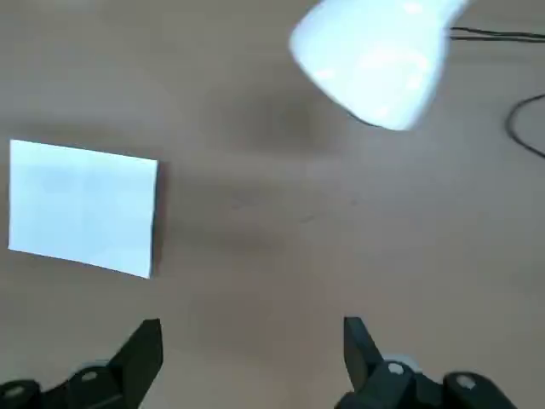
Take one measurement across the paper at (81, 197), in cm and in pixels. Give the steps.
True size ≈ 20.7 cm
Edge pixels: (73, 260), (88, 151)
Size in pixels = √((88 - 73)² + (260 - 151)²) = 110 px
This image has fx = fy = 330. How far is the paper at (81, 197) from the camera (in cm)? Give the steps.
Distance = focal length × true size / size in pixels = 330 × 20.7 / 110 = 62.1 cm
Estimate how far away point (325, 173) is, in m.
0.533
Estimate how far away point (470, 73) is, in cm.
48.5
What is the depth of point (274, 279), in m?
0.566
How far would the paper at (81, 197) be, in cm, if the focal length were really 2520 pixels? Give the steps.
Distance = focal length × true size / size in pixels = 2520 × 20.7 / 110 = 474.2 cm
